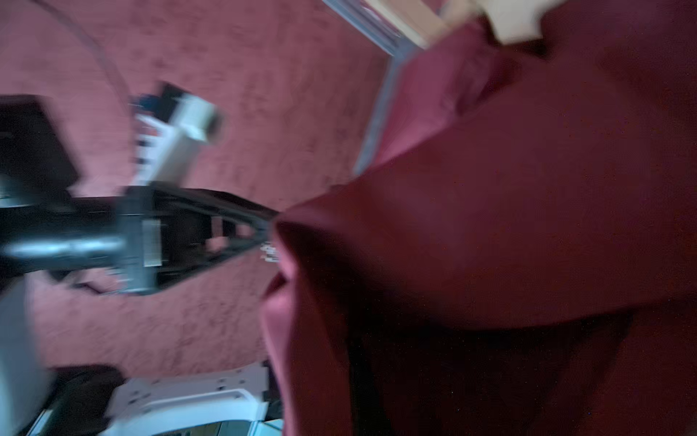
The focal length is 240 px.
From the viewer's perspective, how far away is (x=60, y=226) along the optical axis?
0.587 ft

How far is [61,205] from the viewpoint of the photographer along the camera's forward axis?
0.18m

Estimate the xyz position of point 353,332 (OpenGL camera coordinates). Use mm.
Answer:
(4, -45, -99)

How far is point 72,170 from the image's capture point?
187 mm

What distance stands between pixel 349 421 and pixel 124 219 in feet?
0.57

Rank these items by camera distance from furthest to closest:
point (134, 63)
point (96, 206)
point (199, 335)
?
point (199, 335) > point (134, 63) > point (96, 206)

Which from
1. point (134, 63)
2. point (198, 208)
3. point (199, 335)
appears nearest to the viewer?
point (198, 208)

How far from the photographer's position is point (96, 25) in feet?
1.51

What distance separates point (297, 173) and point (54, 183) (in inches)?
20.37

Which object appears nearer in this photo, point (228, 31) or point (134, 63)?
point (134, 63)

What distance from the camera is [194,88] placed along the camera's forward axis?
546 millimetres

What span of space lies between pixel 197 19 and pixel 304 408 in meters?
0.71

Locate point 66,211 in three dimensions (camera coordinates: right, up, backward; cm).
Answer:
(-21.0, 0.1, -18.4)

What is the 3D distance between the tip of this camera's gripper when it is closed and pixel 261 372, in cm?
35.9

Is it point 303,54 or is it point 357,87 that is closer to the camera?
point 303,54

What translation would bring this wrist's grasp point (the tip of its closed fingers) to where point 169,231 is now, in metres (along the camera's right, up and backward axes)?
(-0.115, 0.039, -0.064)

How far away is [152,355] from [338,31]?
919 millimetres

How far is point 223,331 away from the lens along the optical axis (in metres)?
0.68

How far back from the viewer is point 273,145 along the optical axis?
0.64m

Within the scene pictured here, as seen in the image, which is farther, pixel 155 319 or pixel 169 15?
pixel 155 319

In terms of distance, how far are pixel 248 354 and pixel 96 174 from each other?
56.1 cm

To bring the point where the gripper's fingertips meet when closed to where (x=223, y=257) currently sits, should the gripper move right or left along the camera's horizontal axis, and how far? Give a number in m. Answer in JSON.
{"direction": "left", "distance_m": 0.086}

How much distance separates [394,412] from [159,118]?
243mm

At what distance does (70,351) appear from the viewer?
0.54m

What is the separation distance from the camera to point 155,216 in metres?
0.15

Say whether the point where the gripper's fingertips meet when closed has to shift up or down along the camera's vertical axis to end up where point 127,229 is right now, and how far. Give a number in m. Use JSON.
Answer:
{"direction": "up", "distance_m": 0.041}

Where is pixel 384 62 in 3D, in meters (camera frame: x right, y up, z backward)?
(0.121, 0.419, -0.732)
